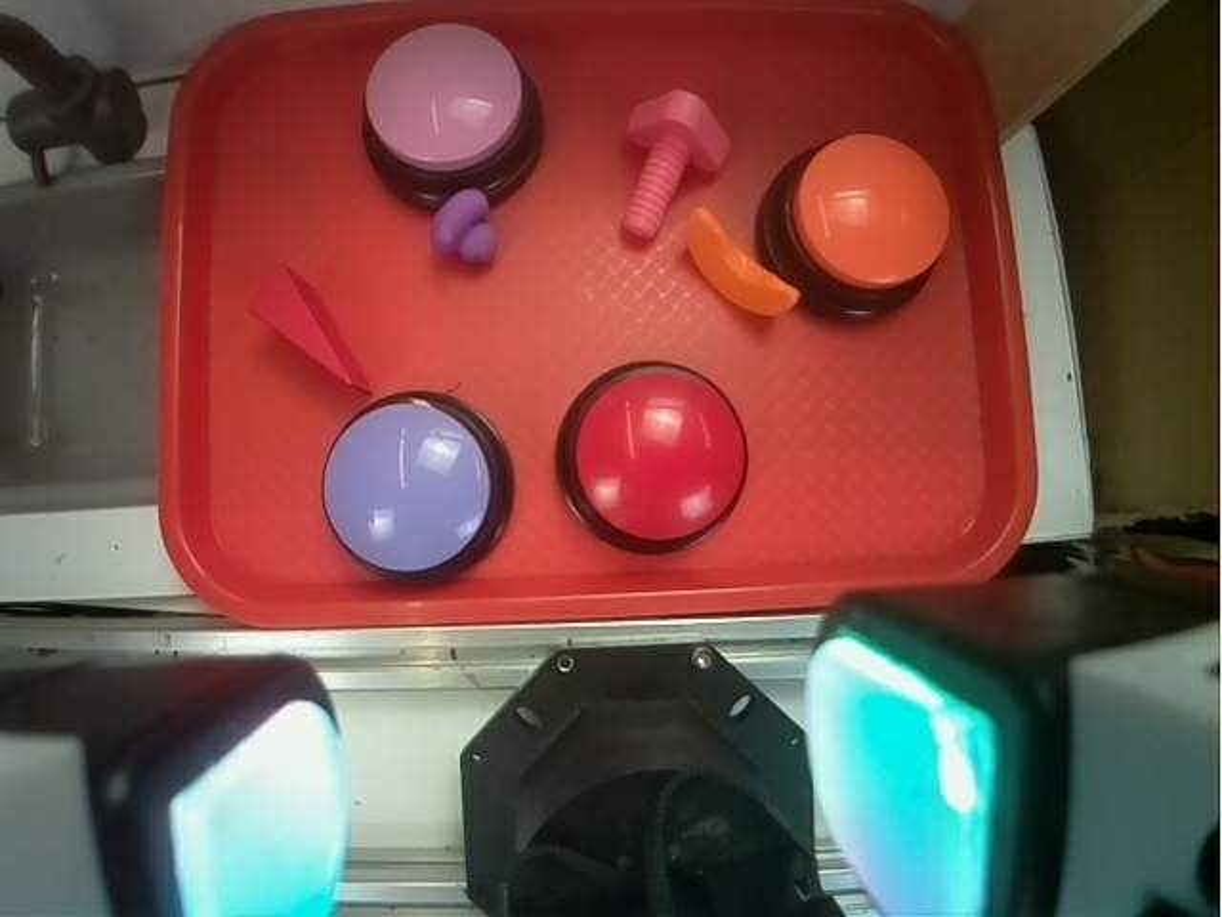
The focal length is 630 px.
What's the grasp width for the orange button at x=867, y=218, in mm?
Answer:
73
With the gripper opened to 200 mm, will the red button at x=650, y=455 fit between the fingers? Answer yes or no.
Answer:
yes
Which sits closer to the camera, the blue button at x=415, y=486 or the red tray at x=917, y=383, in this frame?
Answer:
blue button
Distance of the orange button at x=867, y=218 from the lens, in mm?
Answer:
277
How far does the pink-topped button at x=451, y=106 lie from the point of view of this shot, in mm?
Answer:
276
Estimate the camera's range to the small matte red wedge at x=308, y=321. (Unit: mm)
Answer:
271
